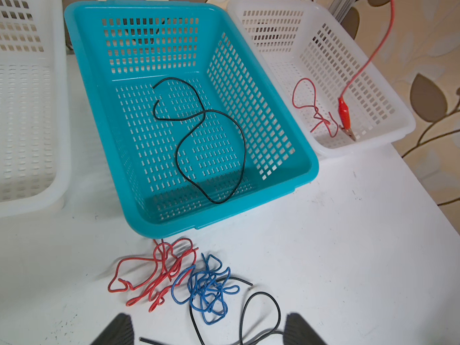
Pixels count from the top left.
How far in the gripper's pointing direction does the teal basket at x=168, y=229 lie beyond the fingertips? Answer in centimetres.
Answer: 12.2 centimetres
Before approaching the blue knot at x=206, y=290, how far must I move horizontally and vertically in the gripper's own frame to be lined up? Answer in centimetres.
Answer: left 0.4 centimetres, down 15.4 centimetres
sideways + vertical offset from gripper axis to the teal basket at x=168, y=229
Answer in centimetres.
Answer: left 4.1 centimetres, down 3.7 centimetres
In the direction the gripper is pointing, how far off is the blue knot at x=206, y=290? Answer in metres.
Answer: 0.157 metres
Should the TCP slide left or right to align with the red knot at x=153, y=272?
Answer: left
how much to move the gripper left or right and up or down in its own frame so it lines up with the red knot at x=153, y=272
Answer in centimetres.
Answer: left 6.9 centimetres, down 11.2 centimetres
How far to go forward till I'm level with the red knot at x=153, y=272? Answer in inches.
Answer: 5.7 inches
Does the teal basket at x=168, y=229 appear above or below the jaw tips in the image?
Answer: above
